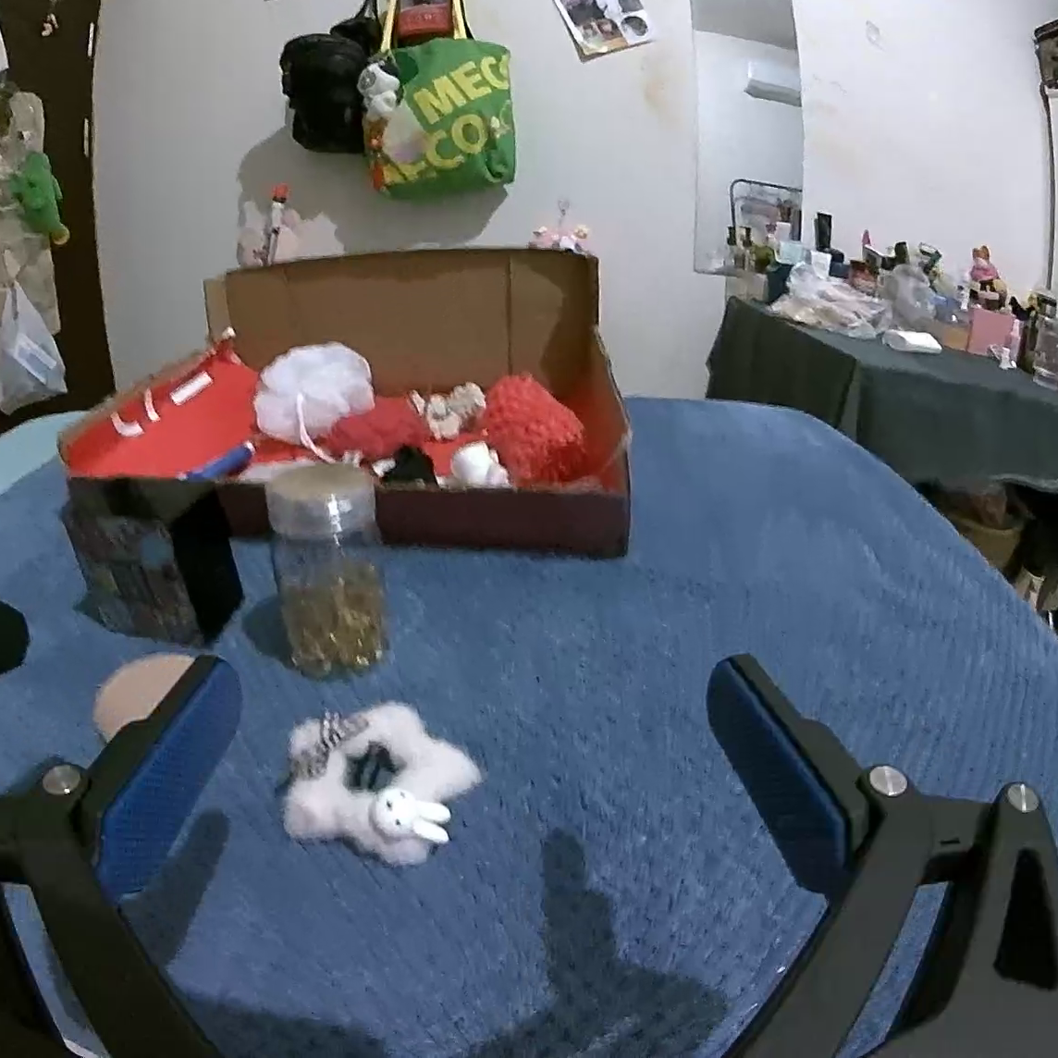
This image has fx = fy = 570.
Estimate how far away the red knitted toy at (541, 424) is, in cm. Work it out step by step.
Real size: about 5.3 cm
Endpoints: (496, 452), (568, 409)
Size in the image = sqrt((568 - 496)^2 + (452 - 409)^2) = 84 px
Distance from the camera = focal length * real size / size in the image = 570 * 5.3 / 84 = 36.0 cm
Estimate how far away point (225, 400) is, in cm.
47.8
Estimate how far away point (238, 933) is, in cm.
11.4
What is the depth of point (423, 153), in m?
1.080
